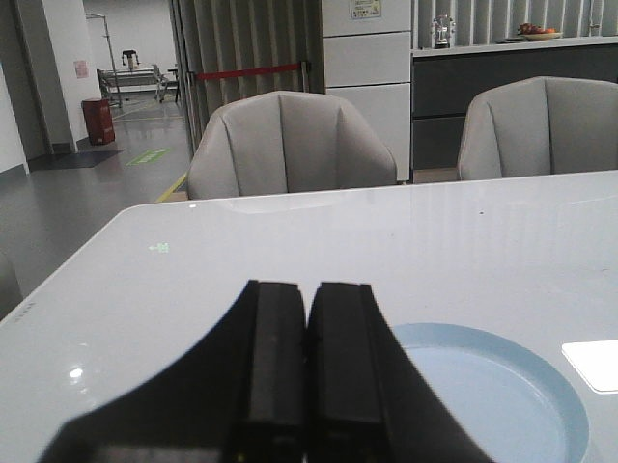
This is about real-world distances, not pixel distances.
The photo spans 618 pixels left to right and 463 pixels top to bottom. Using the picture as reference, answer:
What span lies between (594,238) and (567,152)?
525mm

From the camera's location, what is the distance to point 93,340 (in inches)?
19.04

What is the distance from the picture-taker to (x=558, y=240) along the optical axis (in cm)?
63.0

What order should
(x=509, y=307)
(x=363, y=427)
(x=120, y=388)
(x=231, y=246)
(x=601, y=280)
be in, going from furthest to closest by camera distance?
(x=231, y=246), (x=601, y=280), (x=509, y=307), (x=120, y=388), (x=363, y=427)

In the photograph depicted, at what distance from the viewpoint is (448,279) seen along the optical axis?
552 millimetres

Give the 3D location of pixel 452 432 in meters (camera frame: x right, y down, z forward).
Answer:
(0.021, 0.032, 0.070)

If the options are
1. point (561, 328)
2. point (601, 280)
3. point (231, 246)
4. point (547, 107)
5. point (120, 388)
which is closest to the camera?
point (120, 388)

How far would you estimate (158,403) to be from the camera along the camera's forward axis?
0.228ft

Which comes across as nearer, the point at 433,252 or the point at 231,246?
the point at 433,252

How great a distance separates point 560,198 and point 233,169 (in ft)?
2.30

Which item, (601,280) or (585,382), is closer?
(585,382)

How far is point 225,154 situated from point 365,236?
55.3 cm

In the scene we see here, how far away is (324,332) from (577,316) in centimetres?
45.7

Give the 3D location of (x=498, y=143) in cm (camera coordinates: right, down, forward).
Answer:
(42.6, -15.1, 107.5)

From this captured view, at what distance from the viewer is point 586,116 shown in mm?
1061

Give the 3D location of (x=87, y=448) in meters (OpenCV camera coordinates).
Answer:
(-0.028, 0.030, 0.061)

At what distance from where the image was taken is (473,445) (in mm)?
67

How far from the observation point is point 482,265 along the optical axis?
57.7cm

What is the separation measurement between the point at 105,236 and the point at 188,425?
2.505 ft

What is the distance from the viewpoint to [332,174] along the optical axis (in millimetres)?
1171

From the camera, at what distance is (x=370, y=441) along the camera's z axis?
0.230 ft

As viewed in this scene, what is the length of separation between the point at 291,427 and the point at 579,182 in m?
0.93

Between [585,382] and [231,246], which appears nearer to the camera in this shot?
[585,382]
